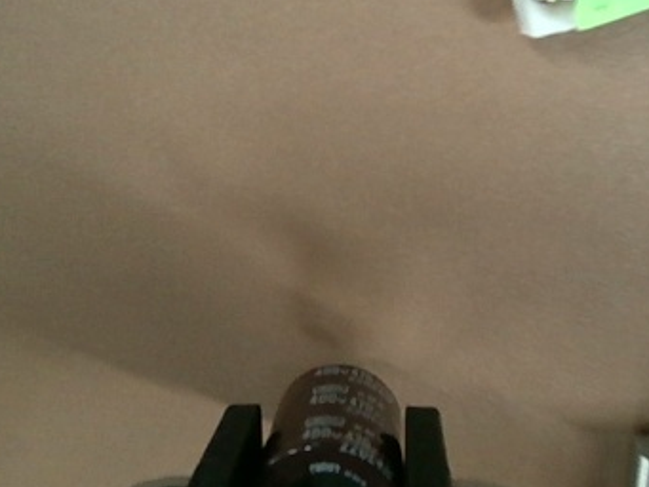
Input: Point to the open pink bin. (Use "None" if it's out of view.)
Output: None
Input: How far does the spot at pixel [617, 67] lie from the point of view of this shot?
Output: About 6.4 inches from the camera.
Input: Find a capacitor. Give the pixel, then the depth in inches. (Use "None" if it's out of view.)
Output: [335, 465], 5.5 inches
